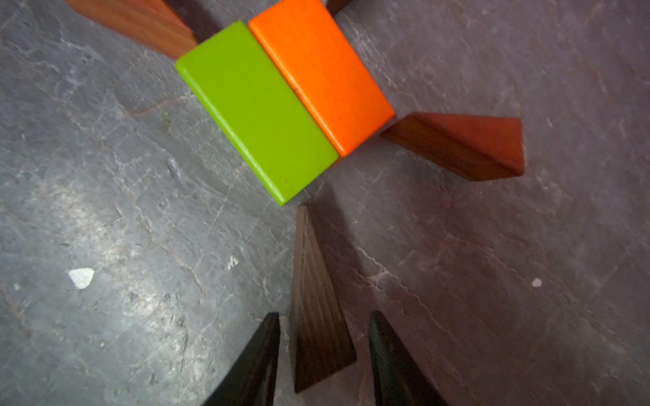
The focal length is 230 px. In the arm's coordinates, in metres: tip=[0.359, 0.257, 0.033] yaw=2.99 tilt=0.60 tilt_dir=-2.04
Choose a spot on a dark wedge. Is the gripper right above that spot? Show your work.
Dark wedge: at (313, 274)
Spot straight below the gripper: (322, 328)
Gap right in the picture ≈ -0.007 m
Gap up in the picture ≈ 0.023 m
Picture right, in the arm's axes = (cos(yaw), sin(yaw)) = (cos(2.99), sin(2.99)) = (-0.989, 0.151)
Picture up, in the arm's axes = (-sin(yaw), cos(yaw)) = (-0.151, -0.989)
Move = gap right × picture right + gap up × picture up = -0.007 × (-0.989, 0.151) + 0.023 × (-0.151, -0.989) = (0.003, -0.024) m
Goal = tip + move = (0.359, 0.257) + (0.003, -0.024) = (0.362, 0.233) m
Distance to move = √(0.003² + (-0.024)²) = 0.024 m
Lined up (within 0.02 m)? 0.024 ≥ 0.02, so no
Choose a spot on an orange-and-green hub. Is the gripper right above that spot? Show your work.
Orange-and-green hub: at (256, 112)
Spot straight below the gripper: (322, 328)
Gap right in the picture ≈ -0.028 m
Gap up in the picture ≈ 0.079 m
Picture right, in the arm's axes = (cos(yaw), sin(yaw)) = (cos(2.99), sin(2.99)) = (-0.989, 0.151)
Picture up, in the arm's axes = (-sin(yaw), cos(yaw)) = (-0.151, -0.989)
Move = gap right × picture right + gap up × picture up = -0.028 × (-0.989, 0.151) + 0.079 × (-0.151, -0.989) = (0.016, -0.082) m
Goal = tip + move = (0.359, 0.257) + (0.016, -0.082) = (0.375, 0.175) m
Distance to move = √(0.016² + (-0.082)²) = 0.084 m
Lined up (within 0.02 m)? 0.084 ≥ 0.02, so no
